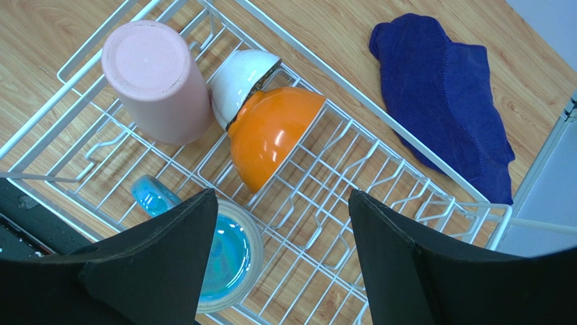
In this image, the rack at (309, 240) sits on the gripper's right.
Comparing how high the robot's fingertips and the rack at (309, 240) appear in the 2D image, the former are higher.
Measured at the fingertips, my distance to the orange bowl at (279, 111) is 11.3 centimetres.
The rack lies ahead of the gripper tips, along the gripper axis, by 8.4 centimetres.
